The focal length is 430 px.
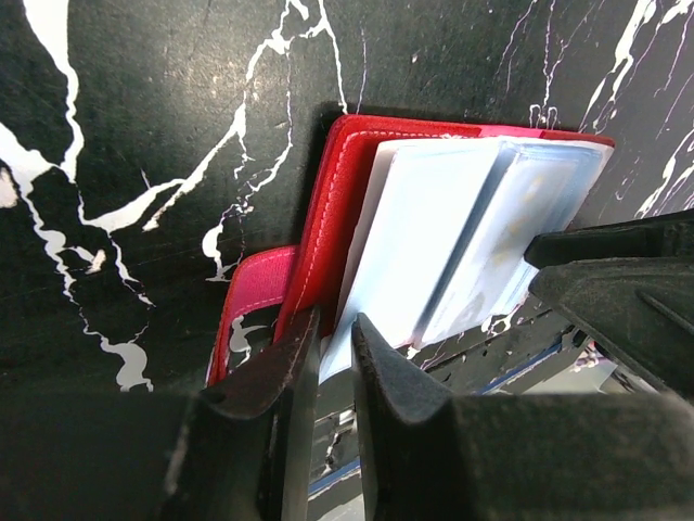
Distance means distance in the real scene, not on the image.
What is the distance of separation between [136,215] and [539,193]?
0.15m

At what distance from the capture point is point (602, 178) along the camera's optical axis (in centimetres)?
23.2

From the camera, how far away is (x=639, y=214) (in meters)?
0.30

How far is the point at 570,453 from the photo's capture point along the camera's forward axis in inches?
1.21

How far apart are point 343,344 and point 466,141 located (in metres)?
0.08

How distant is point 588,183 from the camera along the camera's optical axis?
0.19 m

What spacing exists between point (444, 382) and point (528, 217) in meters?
0.14

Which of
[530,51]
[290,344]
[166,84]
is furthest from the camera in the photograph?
[530,51]

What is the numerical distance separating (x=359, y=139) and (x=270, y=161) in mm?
24

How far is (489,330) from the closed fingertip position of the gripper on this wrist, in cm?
15.4

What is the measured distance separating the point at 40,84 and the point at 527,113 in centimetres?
15.1

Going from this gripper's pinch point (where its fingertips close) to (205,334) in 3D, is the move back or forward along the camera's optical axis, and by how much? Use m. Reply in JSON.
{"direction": "back", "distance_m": 0.020}

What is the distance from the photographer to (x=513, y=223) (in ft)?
0.57

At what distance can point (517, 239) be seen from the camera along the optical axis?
0.19m

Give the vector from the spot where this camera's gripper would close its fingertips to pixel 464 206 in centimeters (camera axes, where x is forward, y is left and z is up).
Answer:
(0.1, -4.6, 3.9)

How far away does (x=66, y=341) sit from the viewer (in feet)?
0.34

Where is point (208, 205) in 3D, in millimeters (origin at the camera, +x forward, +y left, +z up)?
(105, 32, 14)

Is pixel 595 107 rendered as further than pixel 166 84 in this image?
Yes

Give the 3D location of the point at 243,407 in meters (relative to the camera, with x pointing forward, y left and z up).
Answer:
(0.067, 0.015, -0.023)

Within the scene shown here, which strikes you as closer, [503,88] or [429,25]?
[429,25]

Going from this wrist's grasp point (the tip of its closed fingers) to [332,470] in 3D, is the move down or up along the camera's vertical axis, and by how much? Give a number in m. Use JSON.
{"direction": "down", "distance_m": 0.108}

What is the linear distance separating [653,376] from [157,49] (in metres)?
0.19

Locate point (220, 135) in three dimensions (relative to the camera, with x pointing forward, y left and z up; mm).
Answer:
(97, 27, 29)

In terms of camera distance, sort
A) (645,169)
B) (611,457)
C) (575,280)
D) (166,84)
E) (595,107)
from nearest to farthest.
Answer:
(611,457) → (166,84) → (575,280) → (595,107) → (645,169)

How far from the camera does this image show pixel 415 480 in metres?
0.05

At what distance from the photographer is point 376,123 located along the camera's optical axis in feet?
0.37

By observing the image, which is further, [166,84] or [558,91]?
[558,91]
